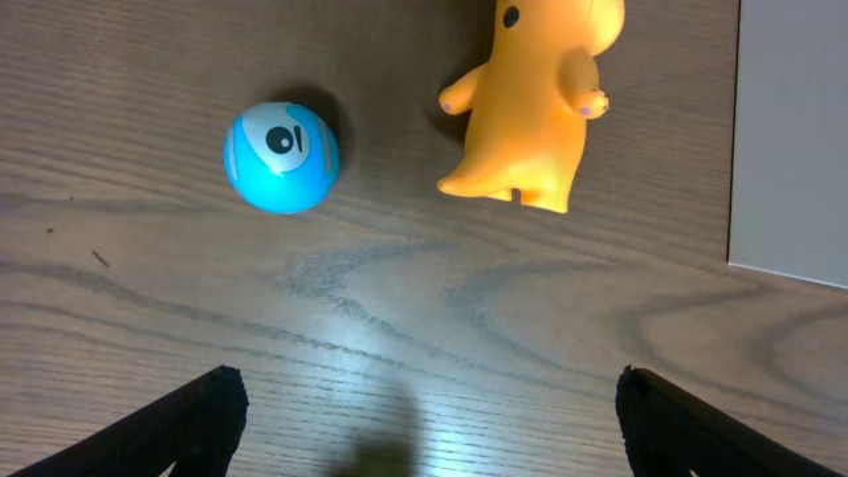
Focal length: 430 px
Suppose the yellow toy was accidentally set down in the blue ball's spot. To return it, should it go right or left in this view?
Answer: right
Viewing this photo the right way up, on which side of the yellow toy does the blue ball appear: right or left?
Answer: left
